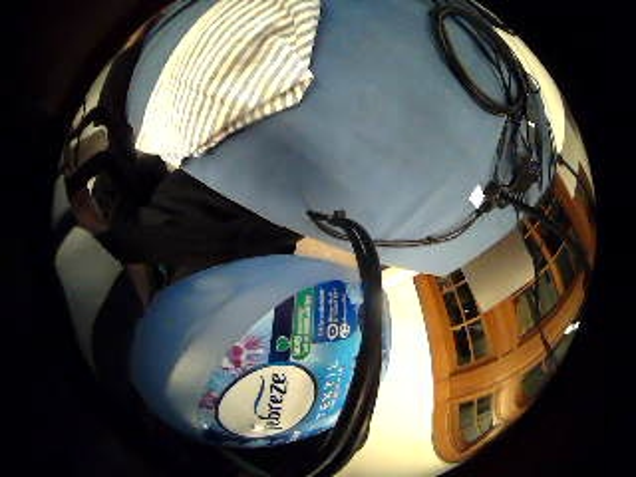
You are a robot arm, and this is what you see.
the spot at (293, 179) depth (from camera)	6.9 inches
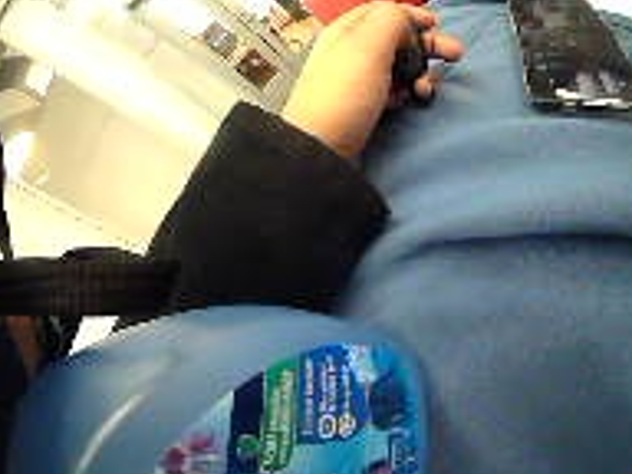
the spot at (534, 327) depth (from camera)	2.8 inches
